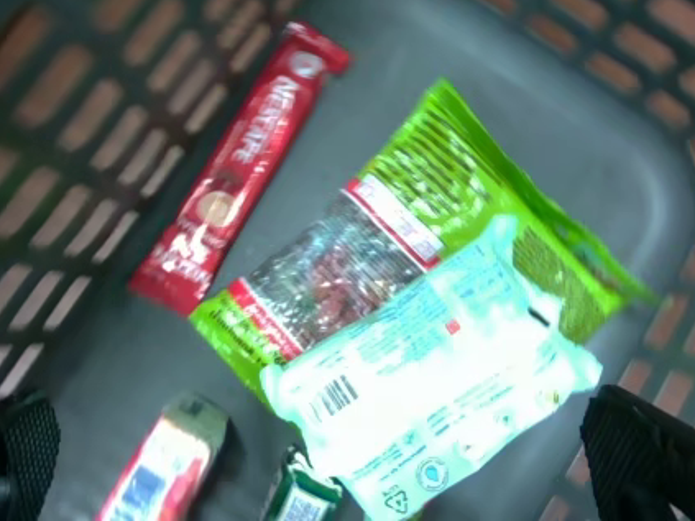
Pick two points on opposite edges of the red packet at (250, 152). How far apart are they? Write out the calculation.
Actual size ≈ 15.5 cm
Opposite edges: (160, 301), (322, 36)
Size in the image = √((322 − 160)² + (301 − 36)²) = 311 px
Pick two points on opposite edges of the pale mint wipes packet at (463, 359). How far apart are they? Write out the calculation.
Actual size ≈ 12.3 cm
Opposite edges: (312, 458), (557, 298)
Size in the image = √((557 − 312)² + (458 − 298)²) = 293 px
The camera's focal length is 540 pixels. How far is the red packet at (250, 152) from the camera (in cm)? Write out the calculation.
Distance from the camera = focal length × actual size ÷ size in the image = 540 × 15.5 ÷ 311 = 26.9 cm
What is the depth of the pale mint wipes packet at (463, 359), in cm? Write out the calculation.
Distance from the camera = focal length × actual size ÷ size in the image = 540 × 12.3 ÷ 293 = 22.7 cm
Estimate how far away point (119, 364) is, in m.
0.258
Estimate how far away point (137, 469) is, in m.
0.203
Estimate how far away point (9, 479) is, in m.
0.082
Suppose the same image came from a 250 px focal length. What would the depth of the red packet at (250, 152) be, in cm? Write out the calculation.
Distance from the camera = focal length × actual size ÷ size in the image = 250 × 15.5 ÷ 311 = 12.5 cm
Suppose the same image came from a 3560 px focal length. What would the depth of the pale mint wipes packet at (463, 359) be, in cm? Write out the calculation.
Distance from the camera = focal length × actual size ÷ size in the image = 3560 × 12.3 ÷ 293 = 149.4 cm
